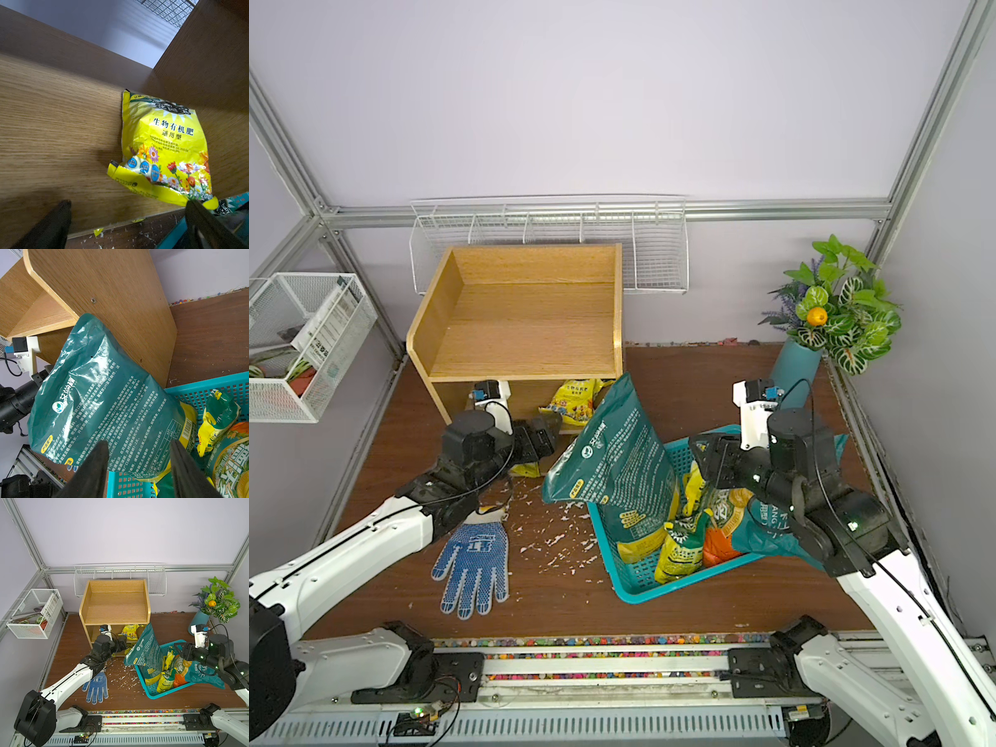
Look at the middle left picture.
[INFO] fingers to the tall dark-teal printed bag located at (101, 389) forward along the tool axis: 10.3 centimeters
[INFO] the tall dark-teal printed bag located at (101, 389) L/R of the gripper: left
